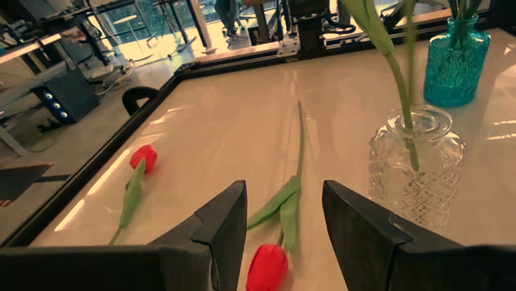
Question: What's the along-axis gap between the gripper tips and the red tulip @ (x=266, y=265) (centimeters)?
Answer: 7.5cm.

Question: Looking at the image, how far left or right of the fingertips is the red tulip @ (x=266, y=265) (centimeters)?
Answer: 0.6cm left.

